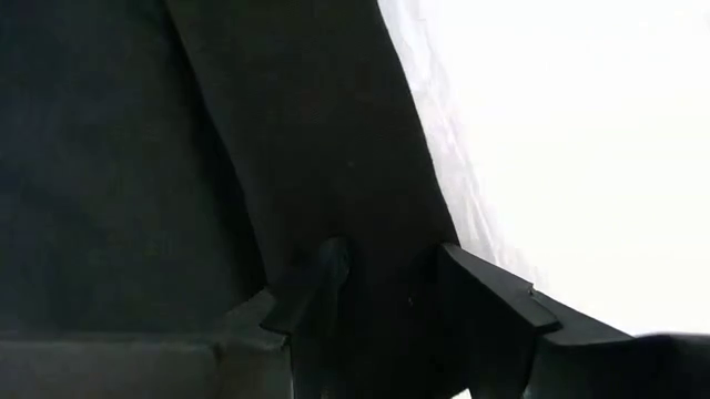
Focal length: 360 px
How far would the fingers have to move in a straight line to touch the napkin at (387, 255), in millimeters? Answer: 5 mm
